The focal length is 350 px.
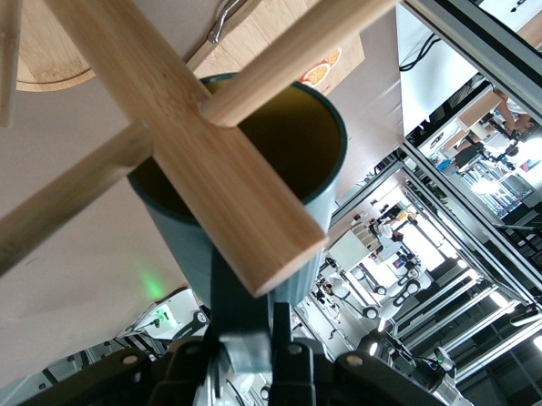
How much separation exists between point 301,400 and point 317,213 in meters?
0.06

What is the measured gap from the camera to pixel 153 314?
45.34 inches

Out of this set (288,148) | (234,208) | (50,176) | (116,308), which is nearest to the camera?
(234,208)

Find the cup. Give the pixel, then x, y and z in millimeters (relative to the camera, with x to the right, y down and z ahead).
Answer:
(185, 244), at (-28, 14, 117)

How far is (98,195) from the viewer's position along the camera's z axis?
0.300 feet

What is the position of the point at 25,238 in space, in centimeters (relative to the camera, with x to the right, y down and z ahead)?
(-5.5, 0.8, 7.9)

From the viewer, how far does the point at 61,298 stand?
689 mm

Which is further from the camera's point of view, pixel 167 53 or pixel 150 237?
pixel 150 237

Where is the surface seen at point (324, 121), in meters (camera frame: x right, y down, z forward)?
(0.021, -0.031, 0.135)

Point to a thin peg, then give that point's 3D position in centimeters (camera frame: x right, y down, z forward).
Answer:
(308, 45), at (0.8, -3.4, 7.7)

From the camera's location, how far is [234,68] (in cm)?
45.4

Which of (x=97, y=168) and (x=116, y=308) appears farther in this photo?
(x=116, y=308)

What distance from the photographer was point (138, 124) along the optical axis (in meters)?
0.10

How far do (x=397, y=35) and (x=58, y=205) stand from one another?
787 mm

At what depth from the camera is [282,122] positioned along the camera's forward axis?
6.05 inches

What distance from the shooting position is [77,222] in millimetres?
530

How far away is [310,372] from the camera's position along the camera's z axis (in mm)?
105

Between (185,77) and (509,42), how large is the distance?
48.1 cm

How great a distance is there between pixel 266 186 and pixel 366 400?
6.7 cm
